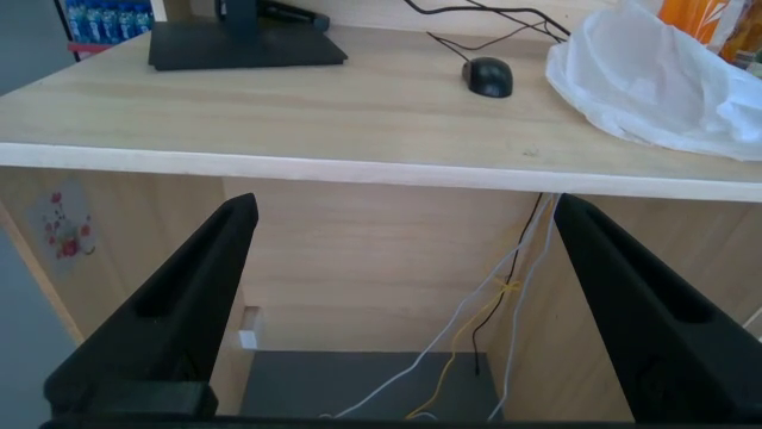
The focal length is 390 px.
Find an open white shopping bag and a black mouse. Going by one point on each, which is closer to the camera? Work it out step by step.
Open white shopping bag: at (644, 78), depth ~ 35.4 cm
Black mouse: at (488, 78), depth ~ 43.8 cm
Depths: 35.4 < 43.8
Closer to the camera: open white shopping bag
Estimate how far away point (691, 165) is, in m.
0.337
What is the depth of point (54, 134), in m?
0.294
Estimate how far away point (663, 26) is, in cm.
34.8
